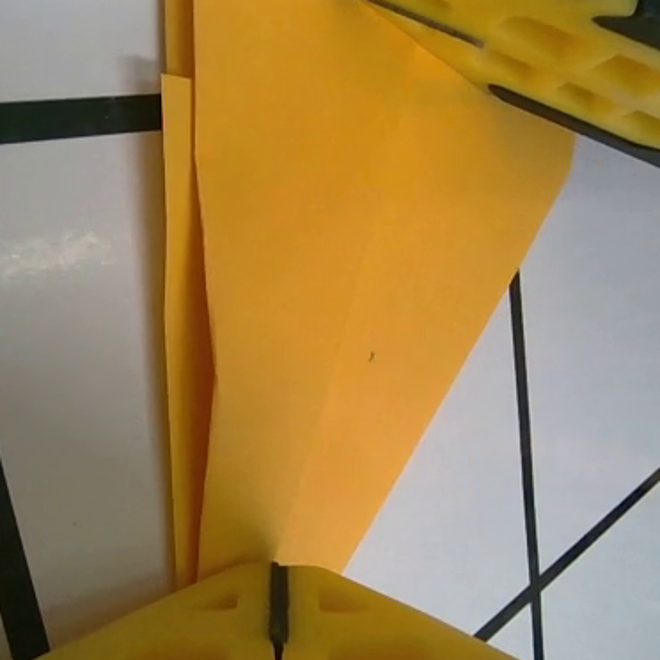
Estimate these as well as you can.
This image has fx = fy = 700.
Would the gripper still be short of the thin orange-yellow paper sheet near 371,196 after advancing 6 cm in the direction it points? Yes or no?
No.
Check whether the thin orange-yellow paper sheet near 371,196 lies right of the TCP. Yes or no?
Yes.
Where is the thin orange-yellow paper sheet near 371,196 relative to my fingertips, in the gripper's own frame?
Right: 1.4 cm; up: 4.6 cm; forward: 3.3 cm.
